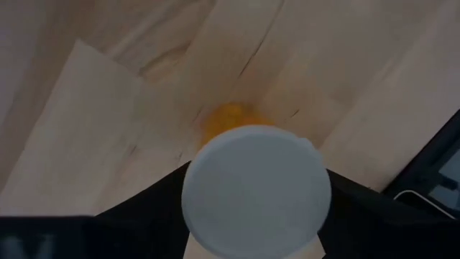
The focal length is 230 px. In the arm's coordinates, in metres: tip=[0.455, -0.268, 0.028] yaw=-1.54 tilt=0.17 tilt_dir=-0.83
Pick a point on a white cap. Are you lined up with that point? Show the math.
White cap: pixel (255, 191)
Spot straight below the gripper: (253, 172)
Error right in the picture ≈ -0.008 m
Error up in the picture ≈ 0.011 m (measured in the arm's xy plane; from this camera angle, the point appears below the landing spot)
Picture right, in the arm's axes = (cos(yaw), sin(yaw)) = (cos(-1.54), sin(-1.54)) = (0.031, -1.000)
Picture up, in the arm's axes = (-sin(yaw), cos(yaw)) = (1.000, 0.031)
Move = error right * picture right + error up * picture up = -0.008 * (0.031, -1.000) + 0.011 * (1.000, 0.031) = (0.011, 0.008) m
New position = tip + move = (0.455, -0.268) + (0.011, 0.008) = (0.466, -0.260) m
Distance to move = sqrt(0.011^2 + 0.008^2) = 0.014 m
Lined up (within 0.02 m)? 0.014 < 0.02, so yes
